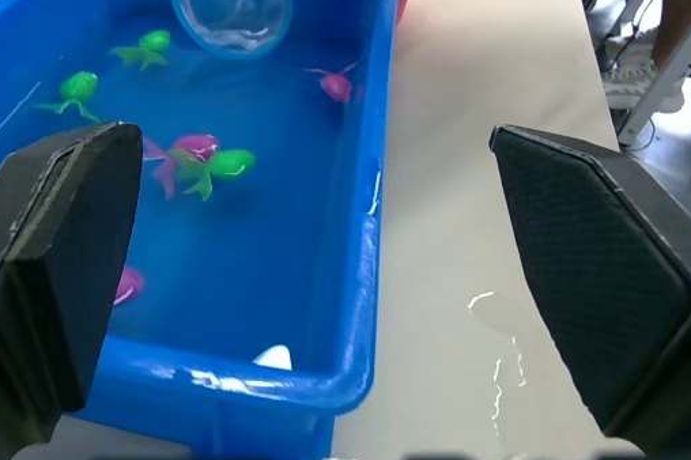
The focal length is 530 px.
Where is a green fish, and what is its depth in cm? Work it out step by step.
Pixel: (155, 42)
Endpoints: (123, 63), (169, 43)
Size in the image = sqrt((169 - 123)^2 + (63 - 43)^2) = 50 px
Real size ≈ 3.0 cm
Depth = focal length * real size / size in the image = 530 * 3.0 / 50 = 31.8 cm
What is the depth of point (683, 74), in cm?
121.3
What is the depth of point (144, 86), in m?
0.30
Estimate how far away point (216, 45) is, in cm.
30.8
